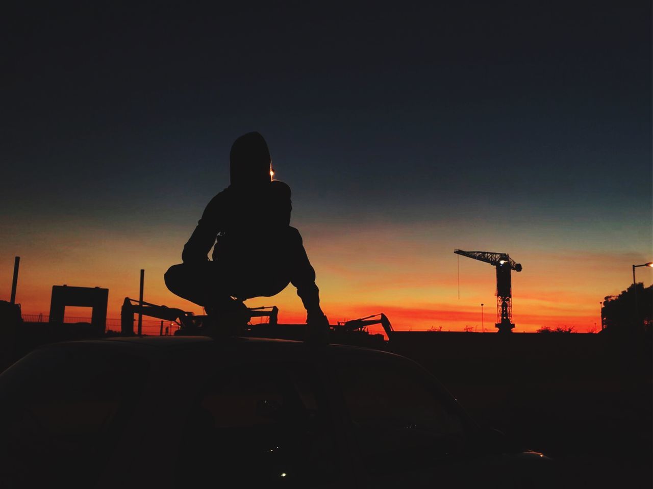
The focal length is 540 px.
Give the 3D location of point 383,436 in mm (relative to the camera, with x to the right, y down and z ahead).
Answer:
(358, 1206, 3398)

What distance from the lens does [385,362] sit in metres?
2.86

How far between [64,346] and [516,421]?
353 inches

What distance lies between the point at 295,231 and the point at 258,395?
13885 millimetres

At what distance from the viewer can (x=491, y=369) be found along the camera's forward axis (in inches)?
1539

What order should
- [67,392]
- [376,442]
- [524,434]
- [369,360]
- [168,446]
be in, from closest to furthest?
[168,446]
[67,392]
[369,360]
[376,442]
[524,434]

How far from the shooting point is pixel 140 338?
2482 mm

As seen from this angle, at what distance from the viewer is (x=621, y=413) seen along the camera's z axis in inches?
374

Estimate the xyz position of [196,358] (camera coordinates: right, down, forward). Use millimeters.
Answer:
(-517, 455, 2152)

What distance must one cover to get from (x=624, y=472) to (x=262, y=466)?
7.14 m

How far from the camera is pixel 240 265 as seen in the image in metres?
3.21

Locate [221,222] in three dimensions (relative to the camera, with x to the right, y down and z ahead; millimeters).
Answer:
(-641, -134, 3303)

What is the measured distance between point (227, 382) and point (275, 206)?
4.07 feet

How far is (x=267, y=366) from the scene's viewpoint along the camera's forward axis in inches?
92.7

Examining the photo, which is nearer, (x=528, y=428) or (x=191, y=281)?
(x=191, y=281)

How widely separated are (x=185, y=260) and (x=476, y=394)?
2029 cm

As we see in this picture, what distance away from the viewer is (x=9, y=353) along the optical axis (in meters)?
12.6

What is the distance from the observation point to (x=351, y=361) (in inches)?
106

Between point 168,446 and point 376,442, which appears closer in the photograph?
point 168,446

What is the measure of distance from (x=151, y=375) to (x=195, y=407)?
206 millimetres

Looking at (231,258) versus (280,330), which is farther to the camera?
(280,330)

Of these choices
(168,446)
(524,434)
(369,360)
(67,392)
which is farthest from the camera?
(524,434)

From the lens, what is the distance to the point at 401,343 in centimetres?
4238
